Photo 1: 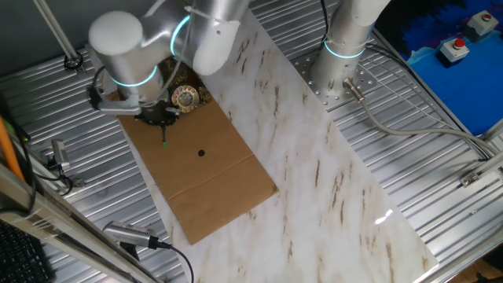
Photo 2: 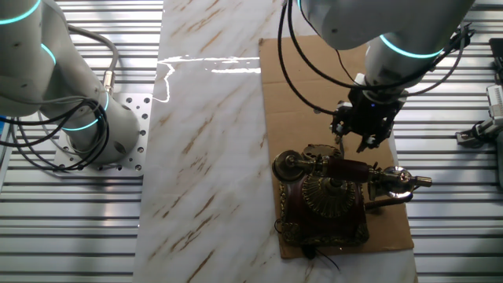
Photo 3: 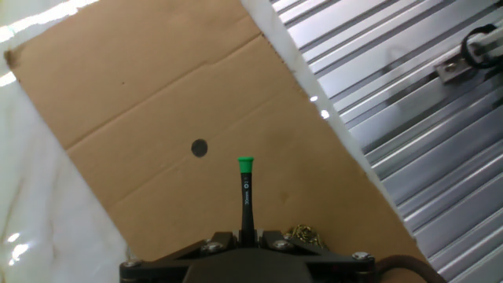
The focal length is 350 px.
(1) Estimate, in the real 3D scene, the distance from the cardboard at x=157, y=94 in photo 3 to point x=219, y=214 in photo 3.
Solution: 17.0 cm
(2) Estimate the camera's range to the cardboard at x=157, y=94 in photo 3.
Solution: 45.0 cm
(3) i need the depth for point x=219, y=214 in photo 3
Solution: 43.9 cm
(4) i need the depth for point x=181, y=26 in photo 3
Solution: 46.2 cm
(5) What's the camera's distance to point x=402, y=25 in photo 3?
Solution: 50.2 cm
